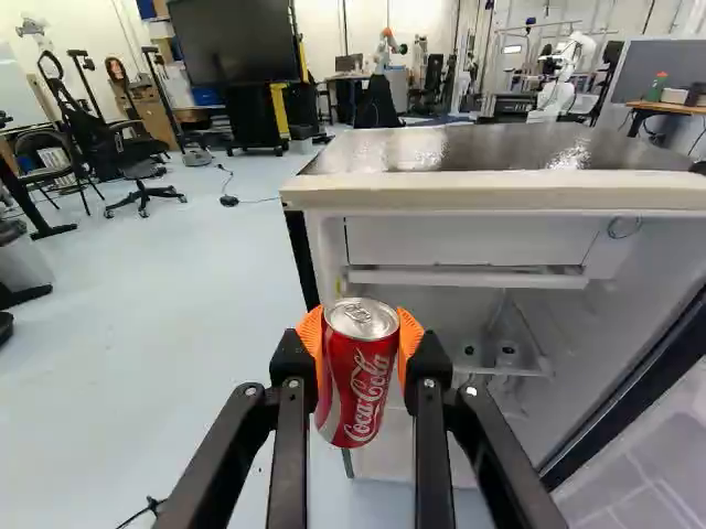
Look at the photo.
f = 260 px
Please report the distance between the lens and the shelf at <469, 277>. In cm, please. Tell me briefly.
The shelf at <469, 277> sits about 38.3 centimetres away.
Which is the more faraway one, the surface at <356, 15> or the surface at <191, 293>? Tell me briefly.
I think the surface at <356, 15>.
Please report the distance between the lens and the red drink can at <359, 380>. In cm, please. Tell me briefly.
The depth is 17.8 centimetres.
